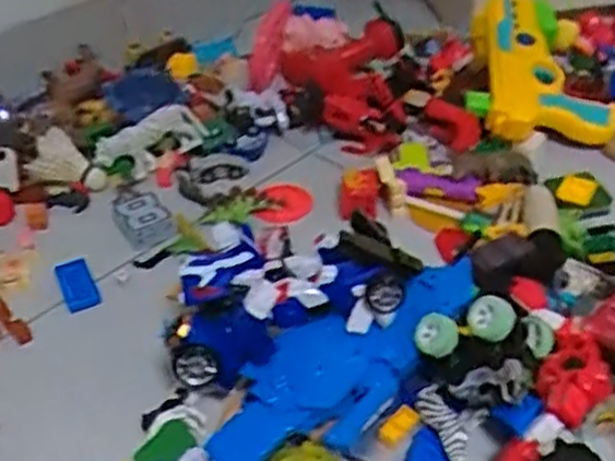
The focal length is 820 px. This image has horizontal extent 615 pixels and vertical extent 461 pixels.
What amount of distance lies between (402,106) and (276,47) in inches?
8.64

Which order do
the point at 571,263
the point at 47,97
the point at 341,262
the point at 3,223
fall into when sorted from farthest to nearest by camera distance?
the point at 47,97, the point at 3,223, the point at 571,263, the point at 341,262

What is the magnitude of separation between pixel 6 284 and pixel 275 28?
51.5cm

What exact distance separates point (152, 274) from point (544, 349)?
405 millimetres

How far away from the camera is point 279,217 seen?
0.877 meters

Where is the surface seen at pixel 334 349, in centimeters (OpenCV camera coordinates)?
(2.1, 9.3, 64.0)

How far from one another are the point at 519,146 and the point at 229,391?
485 mm

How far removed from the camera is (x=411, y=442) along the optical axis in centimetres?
62.4

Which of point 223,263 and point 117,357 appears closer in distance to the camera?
point 223,263

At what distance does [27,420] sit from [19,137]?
0.412 meters

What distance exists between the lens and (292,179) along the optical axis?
994 mm

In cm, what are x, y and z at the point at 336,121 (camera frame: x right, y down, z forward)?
(3.6, -13.2, 99.9)

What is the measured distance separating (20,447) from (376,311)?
34.6 cm

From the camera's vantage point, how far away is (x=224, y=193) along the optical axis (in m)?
0.959

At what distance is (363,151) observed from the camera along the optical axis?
3.366ft

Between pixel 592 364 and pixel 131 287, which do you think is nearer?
pixel 592 364

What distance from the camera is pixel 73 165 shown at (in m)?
0.925

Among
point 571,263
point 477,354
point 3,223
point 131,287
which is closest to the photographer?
point 477,354

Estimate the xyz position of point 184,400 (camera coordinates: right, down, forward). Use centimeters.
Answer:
(-10.0, 13.8, 67.2)

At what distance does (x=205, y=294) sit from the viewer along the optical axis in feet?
2.178

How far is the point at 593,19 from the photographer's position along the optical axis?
46.86 inches

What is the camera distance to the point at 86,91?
1.130 m

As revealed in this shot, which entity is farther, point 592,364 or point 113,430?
point 113,430
